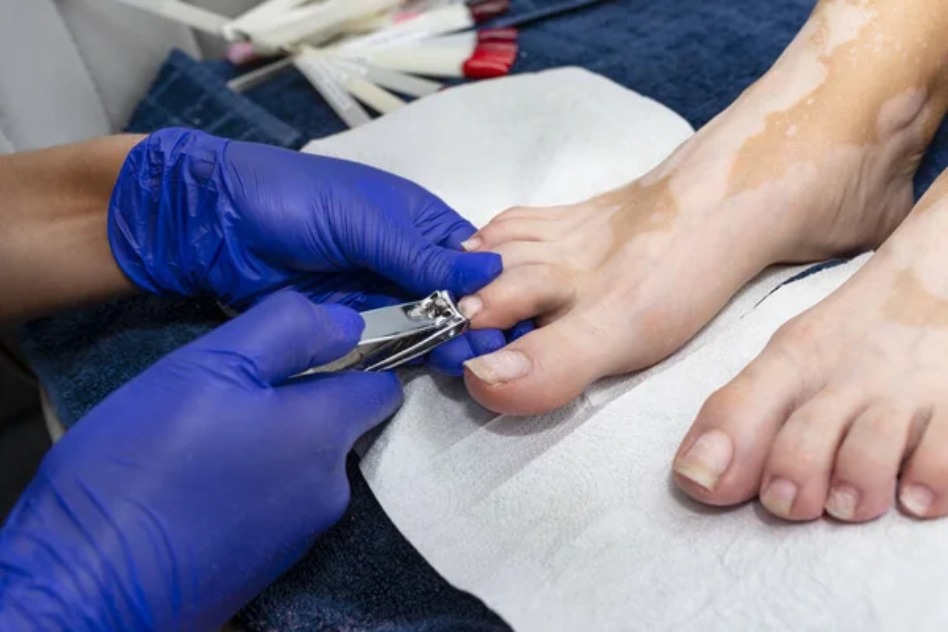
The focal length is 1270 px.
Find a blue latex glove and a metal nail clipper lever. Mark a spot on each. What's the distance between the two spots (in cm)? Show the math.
Blue latex glove: at (286, 231), depth: about 53.1 cm
Metal nail clipper lever: at (402, 334), depth: about 48.5 cm
Gap in the image plane: about 6.6 cm
Depth gap = 53.1 - 48.5 = 4.6 cm
Distance = sqrt(gap in the image plane^2 + depth gap^2) = sqrt(6.6^2 + 4.6^2) = 8.0 cm
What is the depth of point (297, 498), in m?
0.461
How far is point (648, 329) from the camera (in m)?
0.513
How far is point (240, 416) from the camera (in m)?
0.452
